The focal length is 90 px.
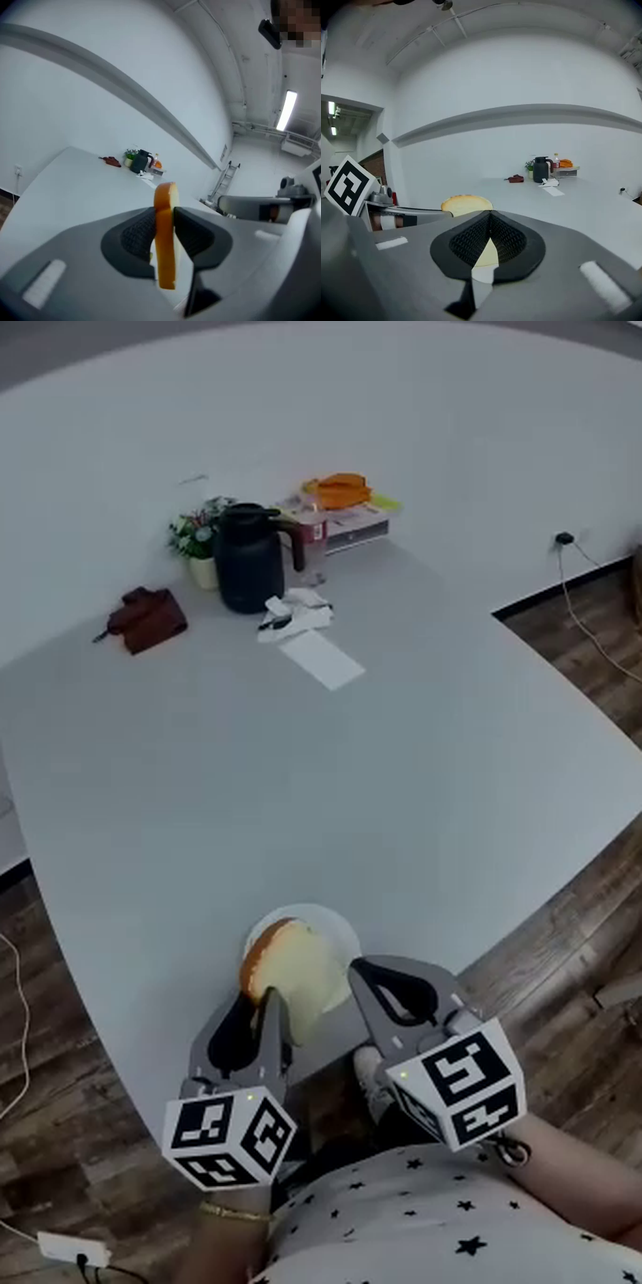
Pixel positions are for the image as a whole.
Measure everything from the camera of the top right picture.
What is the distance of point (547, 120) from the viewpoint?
813mm

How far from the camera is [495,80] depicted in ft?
2.66

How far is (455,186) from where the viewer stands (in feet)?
3.87

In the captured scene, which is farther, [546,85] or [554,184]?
[546,85]

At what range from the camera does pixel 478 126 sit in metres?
1.04

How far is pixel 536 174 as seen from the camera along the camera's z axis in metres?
0.69

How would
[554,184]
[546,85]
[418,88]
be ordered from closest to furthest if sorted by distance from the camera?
[554,184], [546,85], [418,88]

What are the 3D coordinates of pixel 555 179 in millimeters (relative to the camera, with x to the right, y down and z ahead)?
(546, 144, 571)

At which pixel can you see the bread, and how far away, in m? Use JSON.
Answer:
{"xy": [466, 203], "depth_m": 0.177}

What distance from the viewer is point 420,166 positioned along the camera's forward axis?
4.447 ft

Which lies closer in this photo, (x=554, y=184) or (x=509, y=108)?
(x=554, y=184)

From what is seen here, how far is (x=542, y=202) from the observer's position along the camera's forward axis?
39.4cm

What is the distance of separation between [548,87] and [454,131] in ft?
3.79

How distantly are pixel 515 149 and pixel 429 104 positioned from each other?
3.955ft

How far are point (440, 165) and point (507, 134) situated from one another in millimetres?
931

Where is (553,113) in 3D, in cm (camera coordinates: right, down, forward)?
(76.1, -51.3, 77.9)

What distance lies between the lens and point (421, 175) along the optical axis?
4.472 ft

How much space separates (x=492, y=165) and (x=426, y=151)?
38.55 inches
